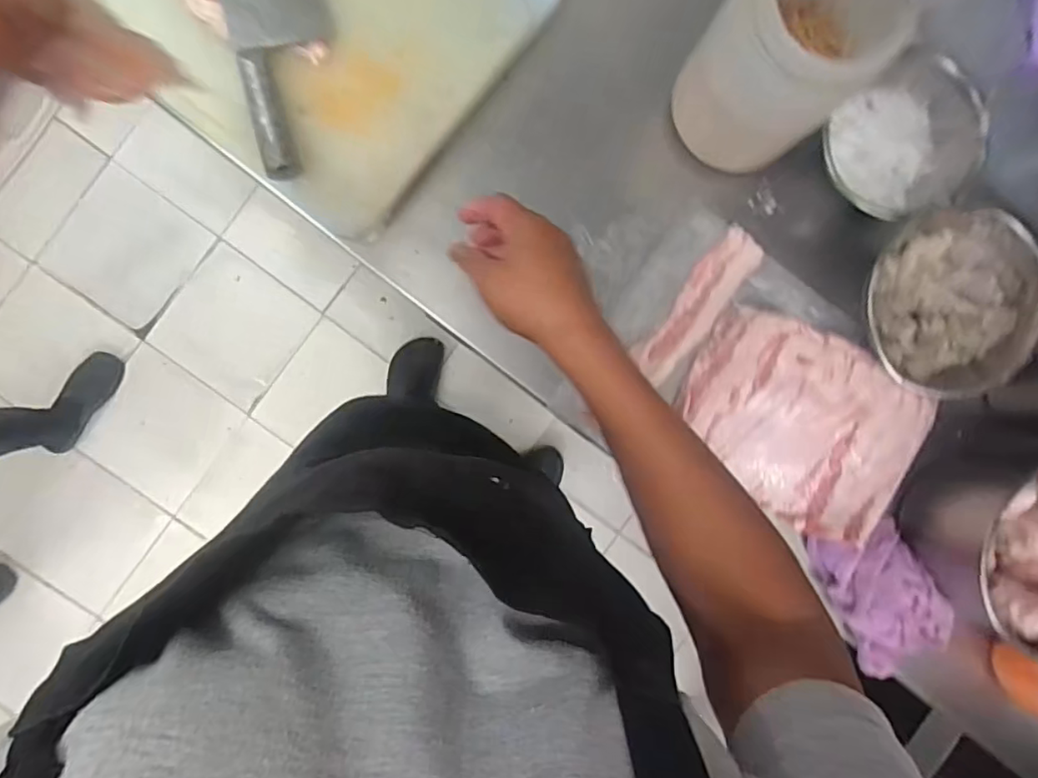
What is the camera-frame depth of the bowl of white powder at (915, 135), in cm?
54.2
